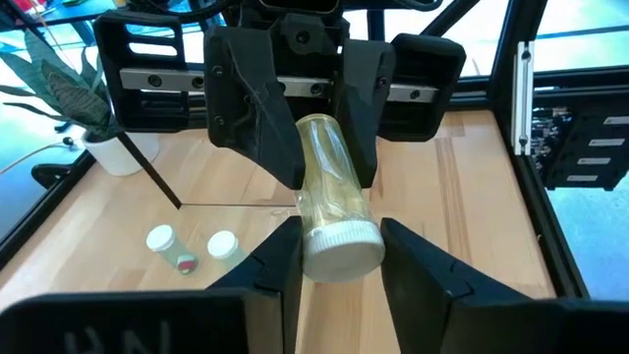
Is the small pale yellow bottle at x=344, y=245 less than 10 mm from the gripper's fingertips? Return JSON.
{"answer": false}
